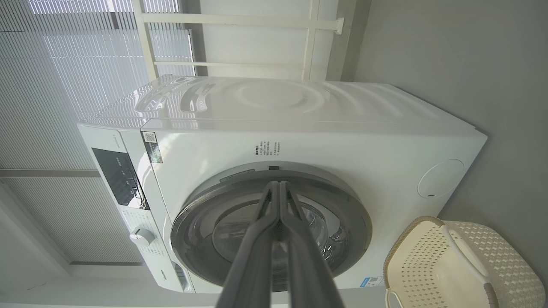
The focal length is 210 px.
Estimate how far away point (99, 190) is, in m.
1.359
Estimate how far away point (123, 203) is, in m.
0.466
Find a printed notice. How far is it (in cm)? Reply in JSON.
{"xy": [267, 148], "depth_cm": 39.0}
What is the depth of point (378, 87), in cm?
68.1
